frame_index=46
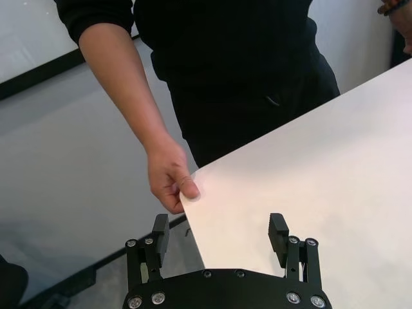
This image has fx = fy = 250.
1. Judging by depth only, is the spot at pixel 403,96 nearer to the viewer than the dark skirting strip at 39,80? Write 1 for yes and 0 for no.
1
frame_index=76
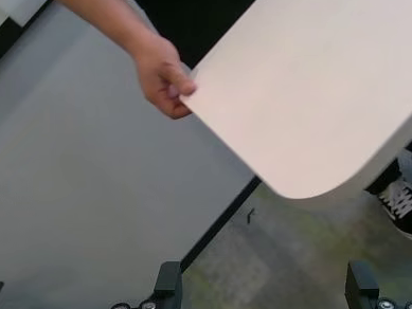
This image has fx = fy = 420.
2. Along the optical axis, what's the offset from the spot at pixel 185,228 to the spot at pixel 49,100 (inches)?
-12.8 inches
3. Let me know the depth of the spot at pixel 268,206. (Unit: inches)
62.4 inches
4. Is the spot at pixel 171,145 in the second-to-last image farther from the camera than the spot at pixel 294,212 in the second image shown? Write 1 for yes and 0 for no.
0
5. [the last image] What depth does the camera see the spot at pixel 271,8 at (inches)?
20.9 inches
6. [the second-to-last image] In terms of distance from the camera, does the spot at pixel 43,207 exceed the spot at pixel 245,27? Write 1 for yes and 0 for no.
1
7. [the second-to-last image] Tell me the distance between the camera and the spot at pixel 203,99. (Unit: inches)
20.3 inches
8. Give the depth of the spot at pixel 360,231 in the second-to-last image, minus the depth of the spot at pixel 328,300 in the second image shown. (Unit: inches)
-36.4 inches
